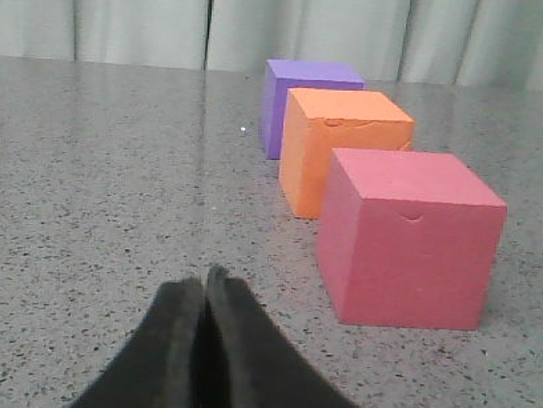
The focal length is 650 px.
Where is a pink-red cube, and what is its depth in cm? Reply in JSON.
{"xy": [411, 222], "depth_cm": 26.6}
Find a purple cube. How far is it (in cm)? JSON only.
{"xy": [285, 74], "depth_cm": 45.3}
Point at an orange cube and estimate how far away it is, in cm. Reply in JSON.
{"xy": [324, 120], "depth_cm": 35.6}
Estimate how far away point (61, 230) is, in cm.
34.8
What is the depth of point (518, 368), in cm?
26.5
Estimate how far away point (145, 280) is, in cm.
30.7
